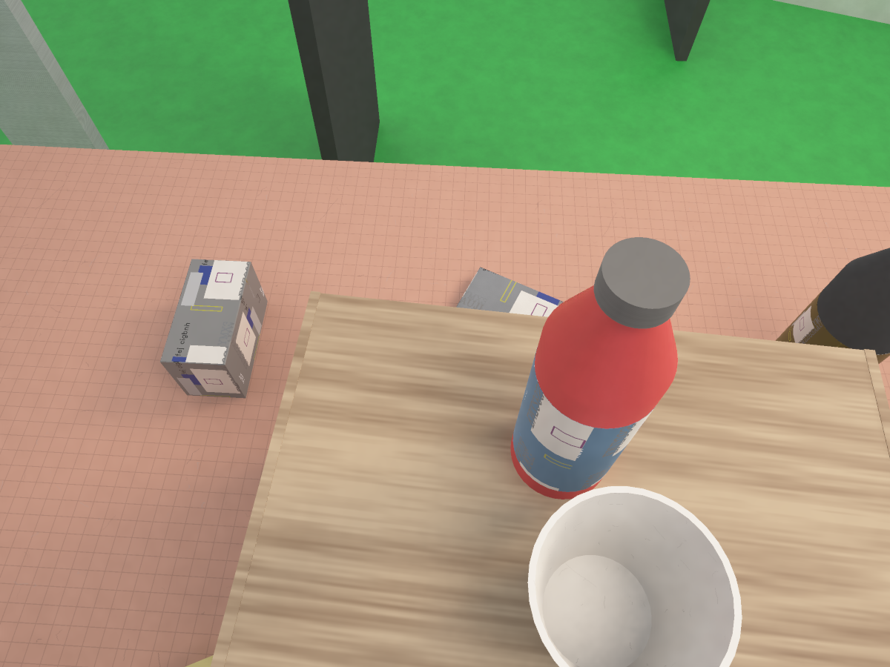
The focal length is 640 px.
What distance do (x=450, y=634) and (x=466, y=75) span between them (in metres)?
2.155

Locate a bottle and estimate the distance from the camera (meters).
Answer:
[600,369], 0.242 meters

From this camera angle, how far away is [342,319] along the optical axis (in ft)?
1.374

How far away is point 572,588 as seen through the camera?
334 mm

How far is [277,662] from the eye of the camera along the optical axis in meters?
0.319

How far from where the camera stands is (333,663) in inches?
12.56

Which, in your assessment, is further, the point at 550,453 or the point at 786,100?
the point at 786,100

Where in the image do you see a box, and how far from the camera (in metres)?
(216, 329), 0.626 metres

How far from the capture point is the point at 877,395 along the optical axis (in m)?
0.395

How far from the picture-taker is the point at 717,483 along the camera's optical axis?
367 mm

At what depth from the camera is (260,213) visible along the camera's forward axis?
80.0 centimetres

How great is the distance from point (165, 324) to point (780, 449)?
0.619 m

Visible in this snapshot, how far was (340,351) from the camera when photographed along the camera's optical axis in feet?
1.335

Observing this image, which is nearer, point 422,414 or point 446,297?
point 422,414

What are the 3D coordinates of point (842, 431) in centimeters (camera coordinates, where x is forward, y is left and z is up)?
(38.3, -23.8, -5.9)

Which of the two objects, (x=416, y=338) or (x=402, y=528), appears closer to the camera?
(x=402, y=528)

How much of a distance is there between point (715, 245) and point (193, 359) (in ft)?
1.997

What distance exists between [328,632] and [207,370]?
360mm

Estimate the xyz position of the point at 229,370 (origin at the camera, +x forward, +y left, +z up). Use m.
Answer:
(0.621, 0.209, -0.036)
